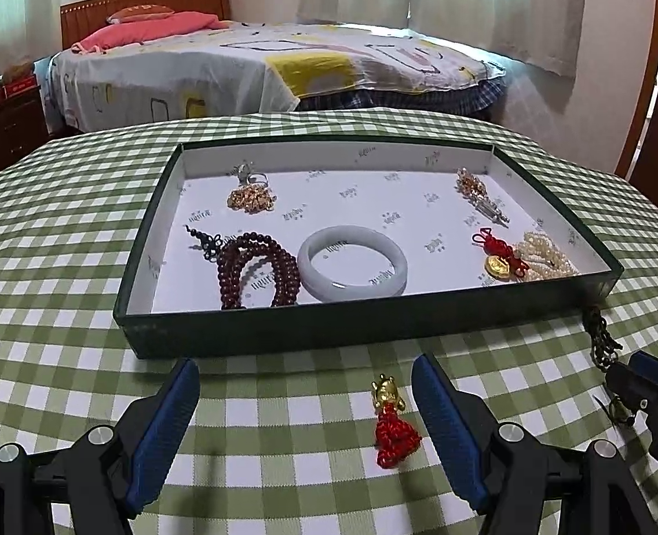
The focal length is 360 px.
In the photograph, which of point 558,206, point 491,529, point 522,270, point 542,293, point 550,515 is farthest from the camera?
point 558,206

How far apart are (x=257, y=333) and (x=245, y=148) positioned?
0.208 m

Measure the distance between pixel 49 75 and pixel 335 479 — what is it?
2461mm

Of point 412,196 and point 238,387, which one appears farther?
point 412,196

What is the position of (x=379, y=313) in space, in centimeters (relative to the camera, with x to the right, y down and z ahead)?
(2.4, 2.2, 16.8)

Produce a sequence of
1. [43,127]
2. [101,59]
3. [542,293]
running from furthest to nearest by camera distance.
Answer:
[43,127] → [101,59] → [542,293]

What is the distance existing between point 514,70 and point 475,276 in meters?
1.736

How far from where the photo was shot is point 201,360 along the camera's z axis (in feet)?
0.552

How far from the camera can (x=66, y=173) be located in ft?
1.073

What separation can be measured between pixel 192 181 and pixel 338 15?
1.989m

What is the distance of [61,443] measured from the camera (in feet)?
0.388

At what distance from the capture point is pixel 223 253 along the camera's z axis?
8.43 inches

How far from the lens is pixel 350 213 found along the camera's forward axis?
0.921 ft

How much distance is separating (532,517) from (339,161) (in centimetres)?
32.5

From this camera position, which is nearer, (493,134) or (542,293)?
(542,293)

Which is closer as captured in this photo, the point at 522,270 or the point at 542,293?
the point at 542,293

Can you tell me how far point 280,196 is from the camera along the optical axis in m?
0.292

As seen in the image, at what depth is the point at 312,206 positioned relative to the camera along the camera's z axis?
11.16 inches

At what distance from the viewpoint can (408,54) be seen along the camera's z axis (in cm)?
104.3

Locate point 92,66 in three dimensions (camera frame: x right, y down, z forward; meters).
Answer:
(-0.937, -0.821, 1.024)

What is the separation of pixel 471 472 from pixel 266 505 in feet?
0.297

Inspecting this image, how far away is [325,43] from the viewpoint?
2.862 ft

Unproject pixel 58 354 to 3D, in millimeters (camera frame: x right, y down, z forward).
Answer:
(-153, 50, 155)
